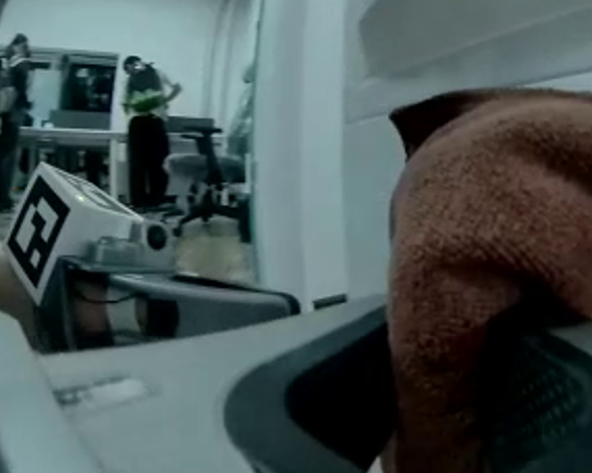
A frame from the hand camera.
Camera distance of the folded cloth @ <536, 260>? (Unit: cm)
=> ~5.9 cm
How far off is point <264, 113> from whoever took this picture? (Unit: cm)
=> ~62.3 cm
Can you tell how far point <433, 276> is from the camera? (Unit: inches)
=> ~2.9 in
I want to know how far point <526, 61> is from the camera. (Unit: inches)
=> ~3.0 in
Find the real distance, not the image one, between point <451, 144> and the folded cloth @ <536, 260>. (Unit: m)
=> ~0.040 m
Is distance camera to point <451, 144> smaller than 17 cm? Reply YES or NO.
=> YES
